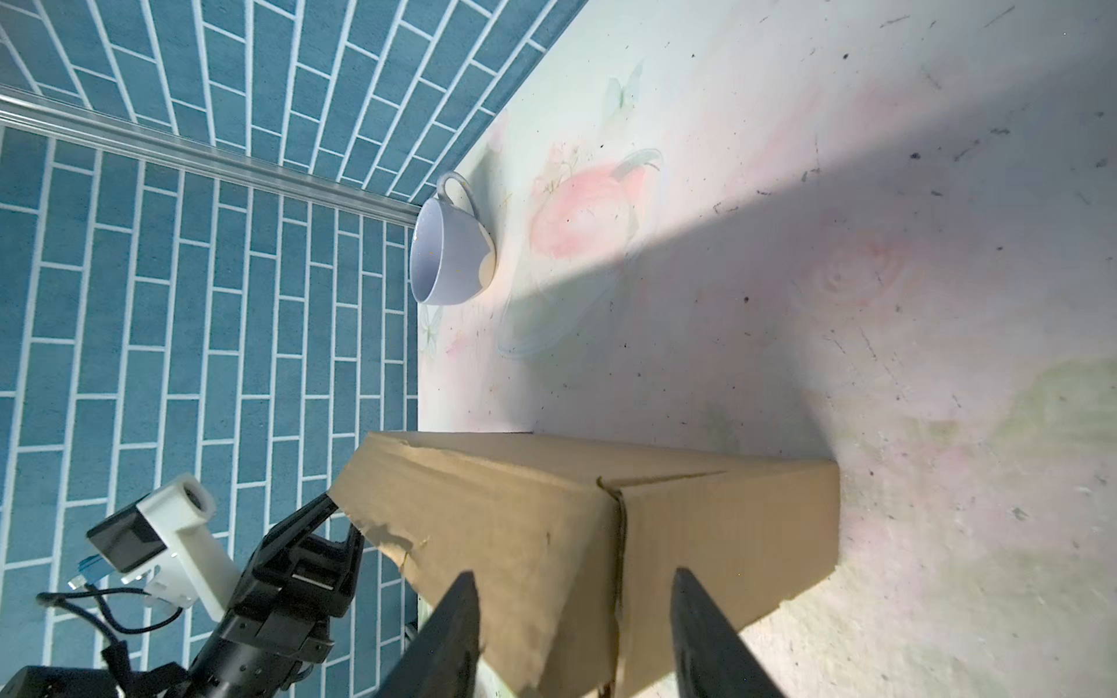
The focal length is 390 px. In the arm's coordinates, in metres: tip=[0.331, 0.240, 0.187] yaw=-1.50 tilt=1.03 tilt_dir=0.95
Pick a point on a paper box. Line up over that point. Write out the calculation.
Paper box: pixel (513, 501)
Spot straight below the gripper: (621, 567)
Offset right in the picture ≈ -0.040 m
Offset up in the picture ≈ 0.010 m
Picture right, in the arm's axes = (cos(yaw), sin(yaw)) = (cos(-1.50), sin(-1.50)) = (0.071, -0.997)
Picture up, in the arm's axes = (-sin(yaw), cos(yaw)) = (0.997, 0.071)
Move = offset right × picture right + offset up × picture up = -0.040 × (0.071, -0.997) + 0.010 × (0.997, 0.071) = (0.007, 0.041) m
Target = tip + move = (0.331, 0.240) + (0.007, 0.041) = (0.338, 0.281) m
Length of the move = √(0.007² + 0.041²) = 0.042 m
Lined up before the move (within 0.02 m)? 0.042 ≥ 0.02, so no
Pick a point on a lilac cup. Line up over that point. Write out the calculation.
Lilac cup: pixel (450, 253)
Spot straight below the gripper: (621, 567)
Offset right in the picture ≈ -0.341 m
Offset up in the picture ≈ 0.205 m
Picture right, in the arm's axes = (cos(yaw), sin(yaw)) = (cos(-1.50), sin(-1.50)) = (0.071, -0.997)
Picture up, in the arm's axes = (-sin(yaw), cos(yaw)) = (0.997, 0.071)
Move = offset right × picture right + offset up × picture up = -0.341 × (0.071, -0.997) + 0.205 × (0.997, 0.071) = (0.180, 0.355) m
Target = tip + move = (0.331, 0.240) + (0.180, 0.355) = (0.511, 0.595) m
Length of the move = √(0.180² + 0.355²) = 0.398 m
Lined up before the move (within 0.02 m)? 0.398 ≥ 0.02, so no
